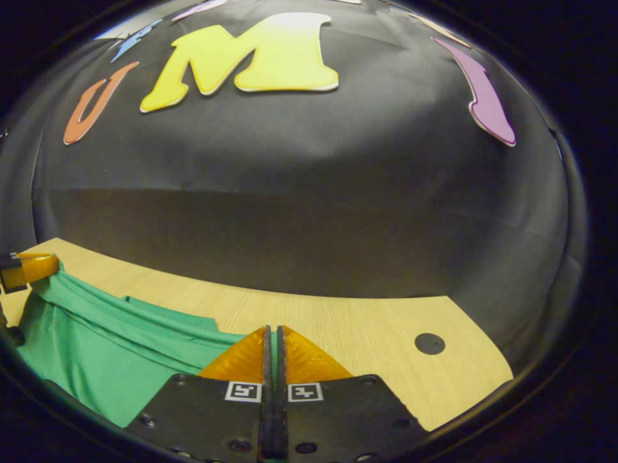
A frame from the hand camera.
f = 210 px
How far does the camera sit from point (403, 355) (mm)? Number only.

201

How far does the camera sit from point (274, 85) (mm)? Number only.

216

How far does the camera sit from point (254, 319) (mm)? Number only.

253

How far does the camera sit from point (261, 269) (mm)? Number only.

304

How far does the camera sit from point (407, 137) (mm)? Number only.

225

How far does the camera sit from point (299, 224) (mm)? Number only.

272

